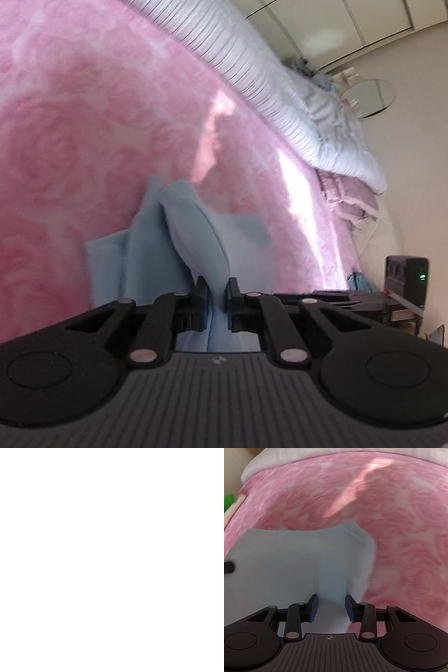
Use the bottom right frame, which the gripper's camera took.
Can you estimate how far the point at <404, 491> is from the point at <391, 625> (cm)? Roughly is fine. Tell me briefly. I get 34 centimeters.
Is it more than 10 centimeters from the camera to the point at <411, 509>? Yep
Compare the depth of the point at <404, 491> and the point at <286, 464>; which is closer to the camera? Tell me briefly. Should be the point at <404, 491>.
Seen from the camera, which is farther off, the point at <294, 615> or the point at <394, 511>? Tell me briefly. the point at <394, 511>
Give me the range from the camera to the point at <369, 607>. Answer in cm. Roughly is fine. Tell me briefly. The camera is 9 centimeters from the point at <369, 607>.
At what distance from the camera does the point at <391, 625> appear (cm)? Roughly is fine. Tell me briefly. Close to 7 centimeters.
